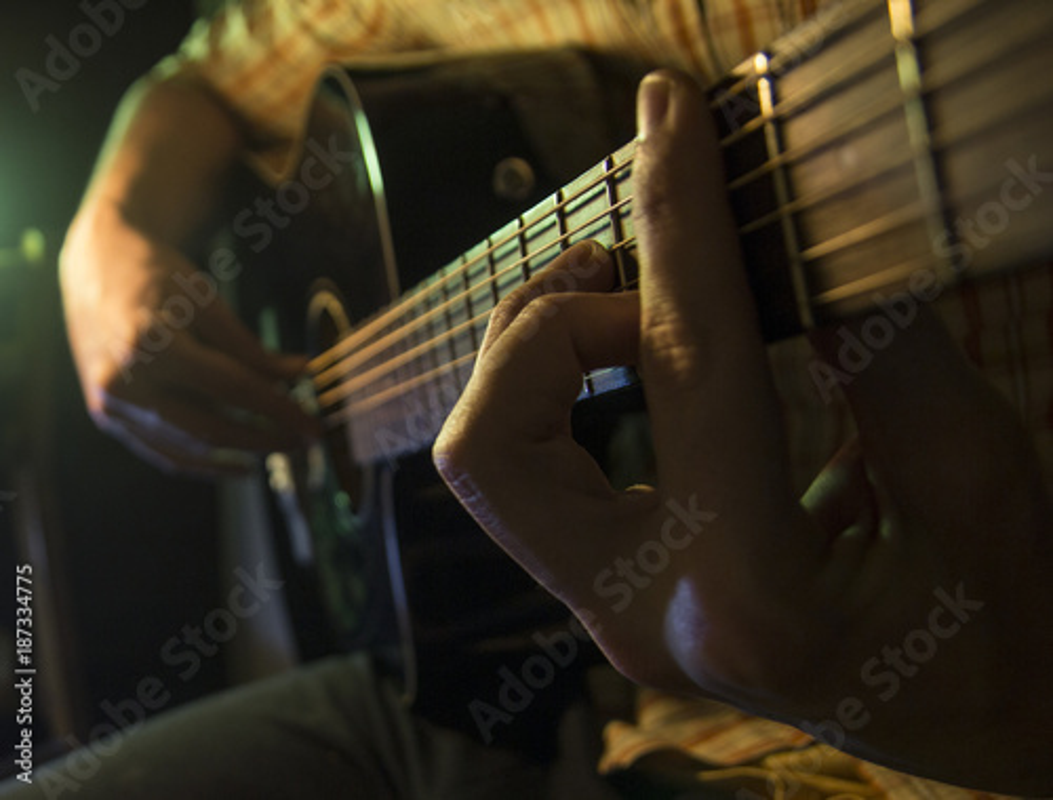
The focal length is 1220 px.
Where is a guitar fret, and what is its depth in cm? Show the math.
Pixel: (784, 196)
Endpoints: (759, 55), (807, 329)
Span in pixels = √((807 − 759)² + (329 − 55)²) = 278 px
Physical span ≈ 4.5 cm
Distance = focal length × physical span ÷ span in pixels = 1220 × 4.5 ÷ 278 = 19.7 cm
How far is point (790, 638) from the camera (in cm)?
20.4
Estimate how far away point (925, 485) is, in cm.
21.7
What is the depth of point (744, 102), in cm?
20.1
